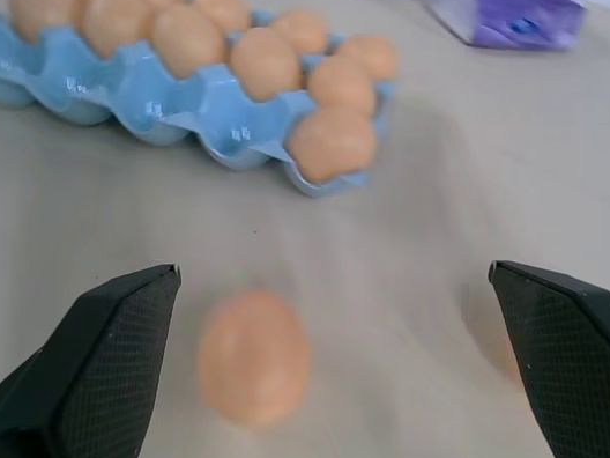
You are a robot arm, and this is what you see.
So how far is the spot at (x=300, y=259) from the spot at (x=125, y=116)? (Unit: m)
Roughly 0.118 meters.
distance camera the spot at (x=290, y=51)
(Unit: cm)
Roughly 26.0 centimeters from the viewpoint.
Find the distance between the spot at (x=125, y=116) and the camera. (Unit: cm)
Close to 23.6 centimeters.
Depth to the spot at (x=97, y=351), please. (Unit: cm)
6.4 centimeters from the camera.
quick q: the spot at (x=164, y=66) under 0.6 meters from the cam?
yep
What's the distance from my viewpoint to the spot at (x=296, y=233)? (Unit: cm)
22.4 centimeters or so.
